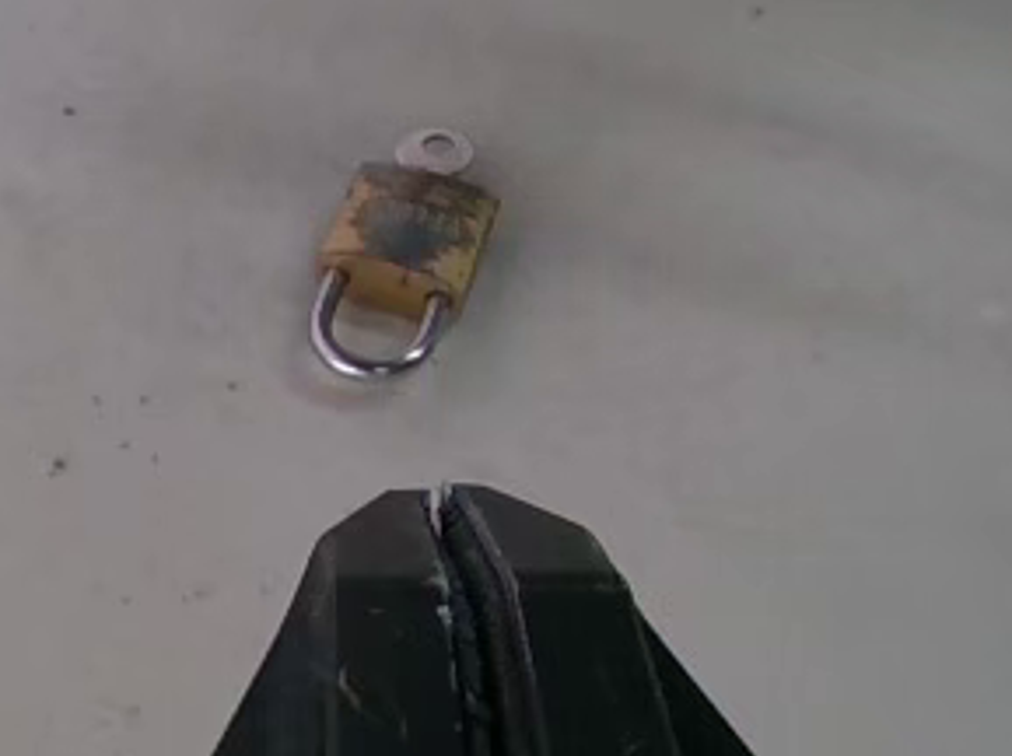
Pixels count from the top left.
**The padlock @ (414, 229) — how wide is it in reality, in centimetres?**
2.4

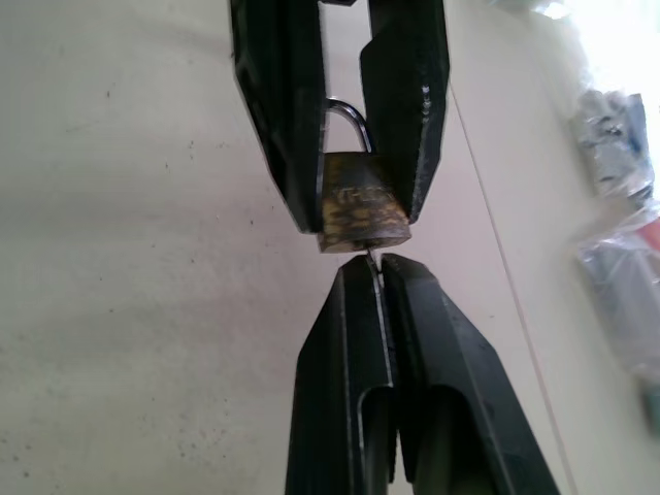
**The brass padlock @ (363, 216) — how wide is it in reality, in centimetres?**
1.9

